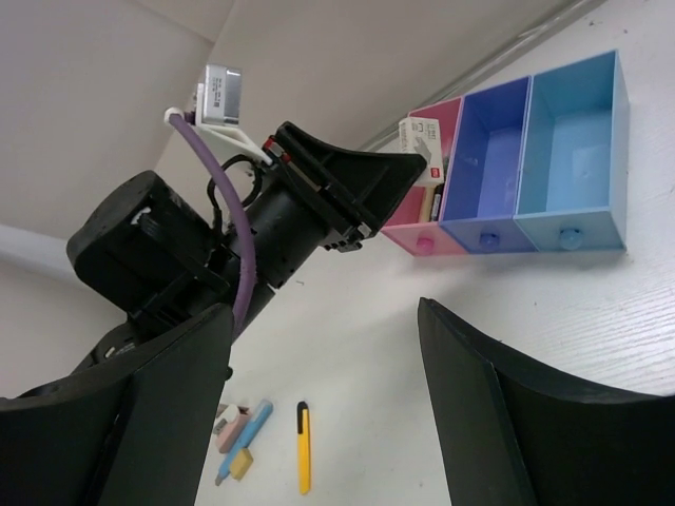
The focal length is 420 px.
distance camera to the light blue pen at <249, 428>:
56 cm
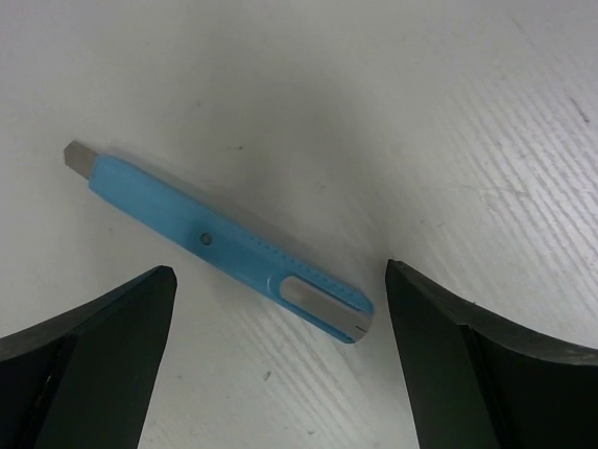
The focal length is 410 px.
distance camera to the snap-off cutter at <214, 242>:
16 cm
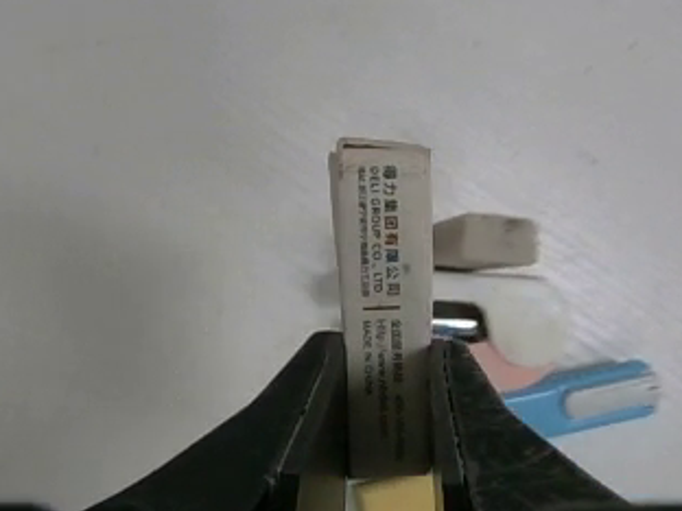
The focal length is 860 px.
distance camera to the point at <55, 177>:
24 cm
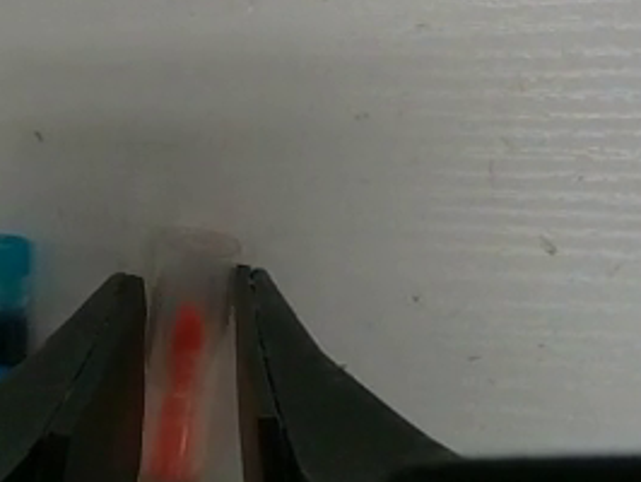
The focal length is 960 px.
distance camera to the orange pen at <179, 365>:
16 cm
